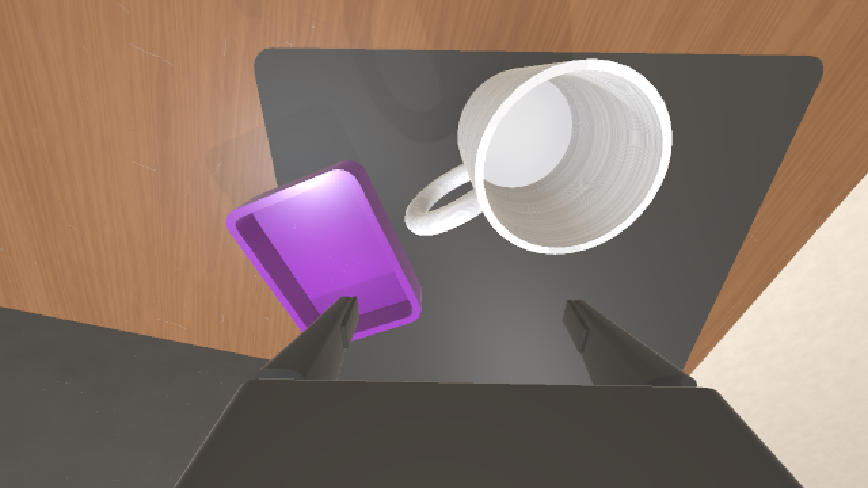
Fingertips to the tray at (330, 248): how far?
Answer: The gap is 12 cm.
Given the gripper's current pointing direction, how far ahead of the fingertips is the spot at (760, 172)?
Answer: Approx. 9 cm.
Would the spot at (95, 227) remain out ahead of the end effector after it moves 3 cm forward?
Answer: yes
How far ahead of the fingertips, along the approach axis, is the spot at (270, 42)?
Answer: Approx. 8 cm.
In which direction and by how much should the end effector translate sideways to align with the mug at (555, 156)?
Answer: For the mug at (555, 156): 6 cm to the right.
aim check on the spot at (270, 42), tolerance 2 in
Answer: no
